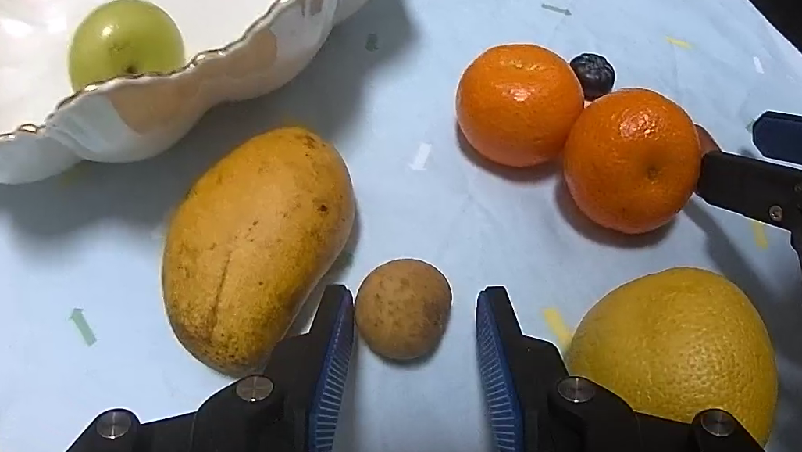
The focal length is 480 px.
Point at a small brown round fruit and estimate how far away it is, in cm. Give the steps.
Pixel: (404, 297)
Endpoints: (386, 358), (417, 259)
Apparent span = sqrt((417 - 386)^2 + (358 - 259)^2) = 104 px
Physical span: about 2.8 cm
Depth = focal length * physical span / apparent span = 480 * 2.8 / 104 = 12.9 cm
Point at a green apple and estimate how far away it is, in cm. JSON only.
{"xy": [122, 36], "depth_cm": 14.2}
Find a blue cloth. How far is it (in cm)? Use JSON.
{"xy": [58, 311], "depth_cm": 12.8}
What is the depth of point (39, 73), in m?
0.193
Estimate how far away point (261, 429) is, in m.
0.064
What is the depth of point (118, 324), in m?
0.129
